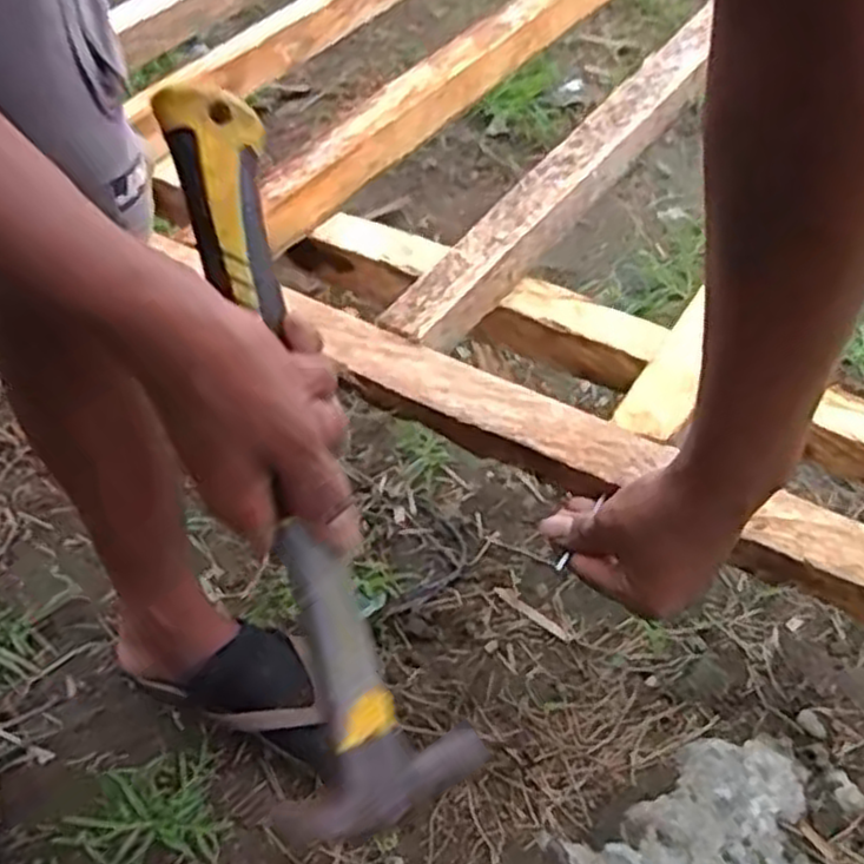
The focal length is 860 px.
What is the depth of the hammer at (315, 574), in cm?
37.5
